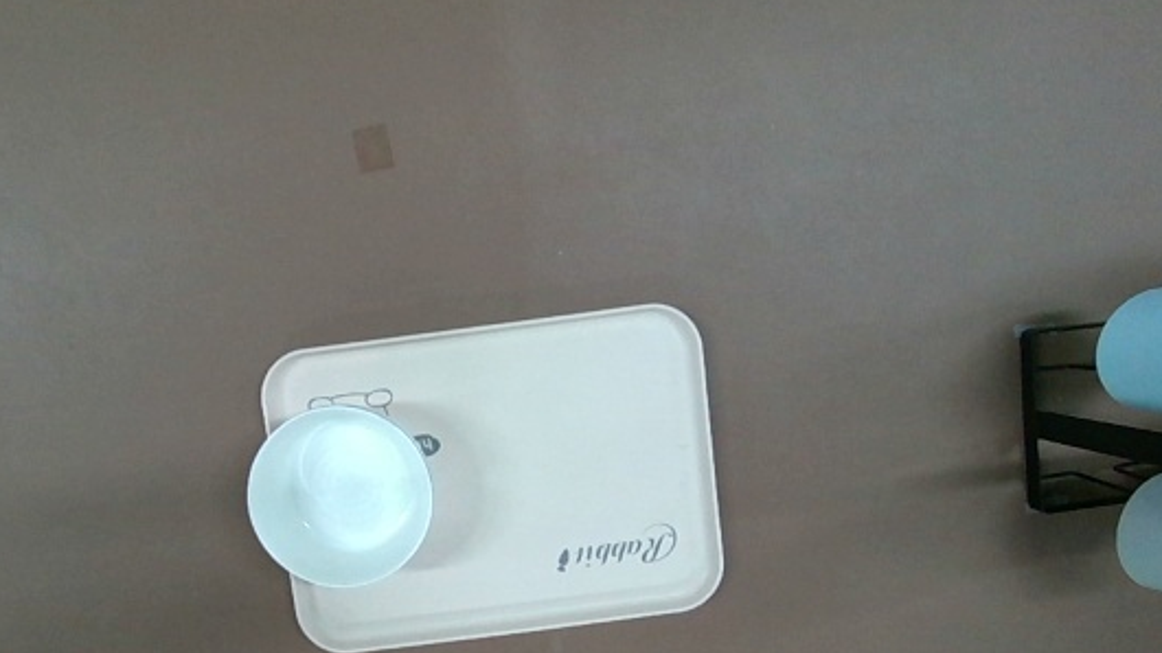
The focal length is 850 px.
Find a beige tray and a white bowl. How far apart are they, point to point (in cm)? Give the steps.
Beige tray: at (601, 461), depth ≈ 59.7 cm
White bowl: at (340, 500), depth ≈ 58.5 cm
Offset across the image ≈ 18.3 cm
Depth offset = 59.7 − 58.5 = 1.2 cm
Total distance = √(offset across the image² + depth offset²) = √(18.3² + 1.2²) = 18.3 cm
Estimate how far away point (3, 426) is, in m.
0.596
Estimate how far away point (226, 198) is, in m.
0.577
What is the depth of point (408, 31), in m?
0.564
